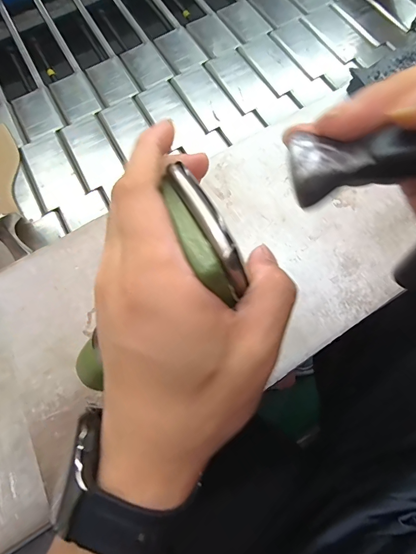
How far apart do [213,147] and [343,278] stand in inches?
10.31

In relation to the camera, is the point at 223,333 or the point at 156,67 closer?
the point at 223,333

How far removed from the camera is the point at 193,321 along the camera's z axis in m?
0.142

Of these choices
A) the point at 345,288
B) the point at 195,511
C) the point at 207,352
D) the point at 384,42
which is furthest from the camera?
the point at 384,42

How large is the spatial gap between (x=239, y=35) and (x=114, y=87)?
9.02 inches

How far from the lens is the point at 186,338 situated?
0.464ft

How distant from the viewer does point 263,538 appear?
0.452m

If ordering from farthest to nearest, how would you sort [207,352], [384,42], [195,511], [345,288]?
[384,42]
[195,511]
[345,288]
[207,352]

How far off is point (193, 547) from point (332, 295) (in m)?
0.339

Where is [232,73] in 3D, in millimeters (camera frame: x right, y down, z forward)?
(40, -329, 528)

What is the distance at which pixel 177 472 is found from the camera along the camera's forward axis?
159 mm

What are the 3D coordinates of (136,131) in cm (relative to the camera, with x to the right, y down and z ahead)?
(-10.7, -22.3, 51.0)

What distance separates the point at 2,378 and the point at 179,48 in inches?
21.17

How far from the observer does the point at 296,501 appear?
0.476 metres

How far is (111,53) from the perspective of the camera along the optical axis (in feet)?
1.824

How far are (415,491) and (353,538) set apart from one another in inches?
3.00

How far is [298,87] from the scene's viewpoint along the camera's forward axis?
0.513 metres

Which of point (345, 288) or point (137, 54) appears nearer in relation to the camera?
point (345, 288)

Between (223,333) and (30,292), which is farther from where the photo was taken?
(30,292)

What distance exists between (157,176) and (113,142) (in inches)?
15.87

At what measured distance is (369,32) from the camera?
535 mm

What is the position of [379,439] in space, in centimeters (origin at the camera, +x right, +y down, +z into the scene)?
(22.4, 20.7, 48.7)

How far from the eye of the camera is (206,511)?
1.488 feet
